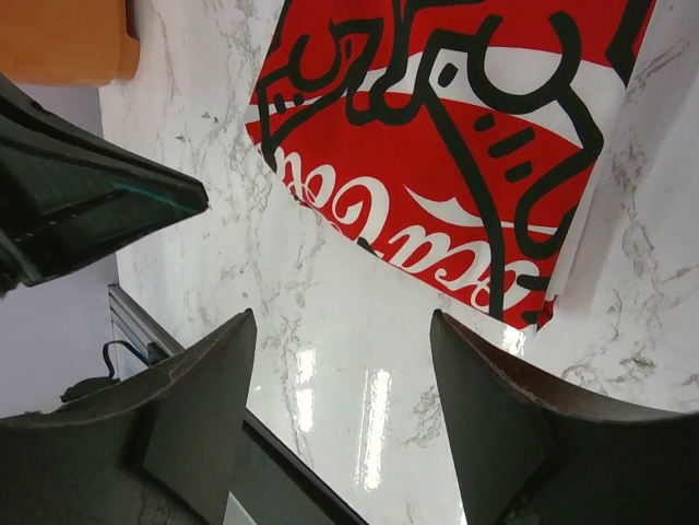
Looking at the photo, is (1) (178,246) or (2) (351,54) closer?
(2) (351,54)

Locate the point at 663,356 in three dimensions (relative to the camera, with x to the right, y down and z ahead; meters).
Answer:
(0.136, 0.040, 0.182)

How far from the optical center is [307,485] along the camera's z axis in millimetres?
417

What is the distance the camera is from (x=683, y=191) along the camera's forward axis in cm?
16.8

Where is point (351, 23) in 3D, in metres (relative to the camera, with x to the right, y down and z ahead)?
(0.002, -0.121, 0.215)

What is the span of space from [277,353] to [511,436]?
1.146 ft

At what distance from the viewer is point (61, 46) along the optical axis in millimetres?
455

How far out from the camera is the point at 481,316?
24.3cm

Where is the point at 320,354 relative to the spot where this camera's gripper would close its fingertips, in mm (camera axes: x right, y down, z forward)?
(-21, 56, 212)

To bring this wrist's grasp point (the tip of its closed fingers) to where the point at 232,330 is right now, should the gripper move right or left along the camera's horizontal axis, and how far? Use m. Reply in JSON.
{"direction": "left", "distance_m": 0.031}

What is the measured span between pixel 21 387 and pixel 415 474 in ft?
2.54

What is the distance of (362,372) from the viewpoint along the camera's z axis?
326 millimetres

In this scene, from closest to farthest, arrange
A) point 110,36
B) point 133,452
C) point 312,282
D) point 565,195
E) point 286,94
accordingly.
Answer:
point 133,452, point 565,195, point 286,94, point 312,282, point 110,36

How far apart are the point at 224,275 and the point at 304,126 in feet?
0.87

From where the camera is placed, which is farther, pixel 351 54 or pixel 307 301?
pixel 307 301

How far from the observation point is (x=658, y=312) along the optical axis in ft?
0.59

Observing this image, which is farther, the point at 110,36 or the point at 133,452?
the point at 110,36

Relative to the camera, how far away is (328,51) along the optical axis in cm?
22.4

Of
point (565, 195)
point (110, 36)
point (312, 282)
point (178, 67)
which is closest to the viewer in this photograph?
point (565, 195)

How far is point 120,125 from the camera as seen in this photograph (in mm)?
605

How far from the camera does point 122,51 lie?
19.63 inches

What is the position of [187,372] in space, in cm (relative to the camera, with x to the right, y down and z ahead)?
(-3.5, 2.4, 9.2)

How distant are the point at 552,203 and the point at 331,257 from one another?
0.18m

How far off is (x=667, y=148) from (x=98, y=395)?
208mm

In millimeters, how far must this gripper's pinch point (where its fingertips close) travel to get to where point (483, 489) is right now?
70

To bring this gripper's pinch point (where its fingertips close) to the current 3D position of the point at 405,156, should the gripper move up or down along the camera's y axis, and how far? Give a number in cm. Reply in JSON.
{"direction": "up", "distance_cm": 7.2}

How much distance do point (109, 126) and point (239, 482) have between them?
54.1cm
